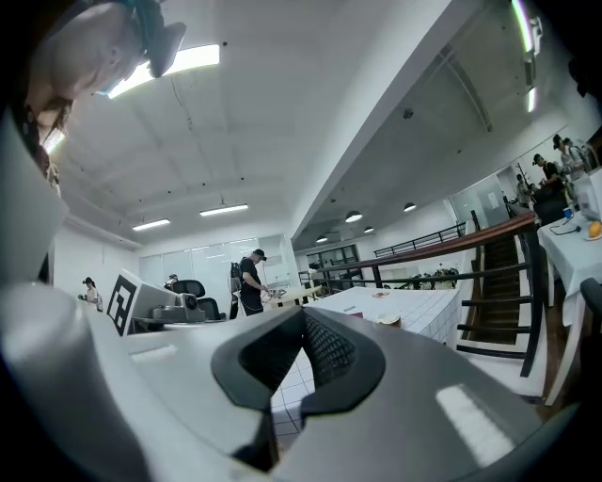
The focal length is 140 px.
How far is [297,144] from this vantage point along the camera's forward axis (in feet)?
8.688

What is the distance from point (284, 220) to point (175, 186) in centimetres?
341.8

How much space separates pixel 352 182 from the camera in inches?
168.69

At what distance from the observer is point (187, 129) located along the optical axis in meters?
1.756

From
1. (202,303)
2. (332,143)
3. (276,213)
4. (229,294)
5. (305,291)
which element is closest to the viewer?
(202,303)

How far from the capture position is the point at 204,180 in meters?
3.115

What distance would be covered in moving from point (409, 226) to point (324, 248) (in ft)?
13.422

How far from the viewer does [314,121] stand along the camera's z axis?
185.2 cm

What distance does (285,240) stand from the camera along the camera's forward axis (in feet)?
15.213

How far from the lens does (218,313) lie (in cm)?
118.5

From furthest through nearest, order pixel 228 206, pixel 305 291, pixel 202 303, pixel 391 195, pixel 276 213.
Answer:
pixel 391 195, pixel 276 213, pixel 228 206, pixel 305 291, pixel 202 303

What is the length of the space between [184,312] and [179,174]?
4.137 metres

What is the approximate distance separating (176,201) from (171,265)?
2021mm

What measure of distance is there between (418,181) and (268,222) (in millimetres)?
5758

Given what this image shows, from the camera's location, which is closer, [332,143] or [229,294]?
[332,143]

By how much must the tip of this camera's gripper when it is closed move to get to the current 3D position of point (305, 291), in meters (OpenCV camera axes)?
(0.039, 0.727, 1.915)

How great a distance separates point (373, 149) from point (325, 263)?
5134 millimetres

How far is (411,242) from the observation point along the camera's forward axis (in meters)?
5.484

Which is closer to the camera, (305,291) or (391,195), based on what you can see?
(305,291)

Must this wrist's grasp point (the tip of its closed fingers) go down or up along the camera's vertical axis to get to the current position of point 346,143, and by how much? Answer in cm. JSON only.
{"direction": "up", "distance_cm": 105.6}

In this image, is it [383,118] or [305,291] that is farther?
[305,291]

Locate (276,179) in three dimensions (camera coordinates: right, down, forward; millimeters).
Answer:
(-779, -1711, 3883)

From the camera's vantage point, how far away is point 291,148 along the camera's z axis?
2.945 meters

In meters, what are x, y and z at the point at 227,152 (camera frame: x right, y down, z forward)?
(-1.652, -1.865, 2.604)

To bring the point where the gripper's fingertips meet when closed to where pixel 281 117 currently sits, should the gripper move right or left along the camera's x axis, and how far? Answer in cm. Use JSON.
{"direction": "left", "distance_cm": 39.0}

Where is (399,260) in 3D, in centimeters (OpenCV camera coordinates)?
(79.5, 17.9, 103.6)

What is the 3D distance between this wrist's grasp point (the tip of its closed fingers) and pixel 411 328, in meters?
0.598
